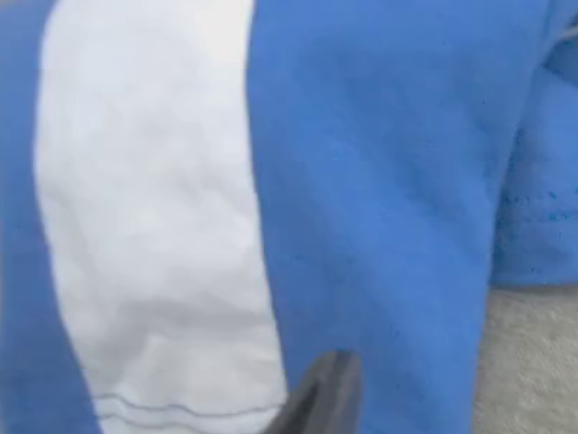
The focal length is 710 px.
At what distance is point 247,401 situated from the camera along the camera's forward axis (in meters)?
0.138

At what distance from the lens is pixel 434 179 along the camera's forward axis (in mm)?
123

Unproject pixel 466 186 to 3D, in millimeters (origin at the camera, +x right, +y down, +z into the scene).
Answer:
(31, -6, 125)

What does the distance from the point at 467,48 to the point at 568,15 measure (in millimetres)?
29

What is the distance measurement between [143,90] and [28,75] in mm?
23

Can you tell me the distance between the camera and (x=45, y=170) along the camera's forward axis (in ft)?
0.444

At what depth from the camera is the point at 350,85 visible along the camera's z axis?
119 millimetres

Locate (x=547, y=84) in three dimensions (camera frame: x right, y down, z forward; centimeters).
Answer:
(5.1, -2.7, 13.9)

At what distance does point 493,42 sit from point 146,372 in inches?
3.48

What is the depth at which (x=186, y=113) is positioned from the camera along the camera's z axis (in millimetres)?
123

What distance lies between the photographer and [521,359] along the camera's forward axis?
5.49 inches

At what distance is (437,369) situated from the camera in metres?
0.119

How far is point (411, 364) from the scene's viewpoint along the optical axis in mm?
119

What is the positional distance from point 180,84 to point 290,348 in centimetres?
4.7

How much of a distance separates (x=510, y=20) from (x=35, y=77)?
0.081 metres

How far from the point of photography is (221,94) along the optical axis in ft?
0.396

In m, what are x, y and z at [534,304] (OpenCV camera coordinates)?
(0.052, 0.018, 0.144)
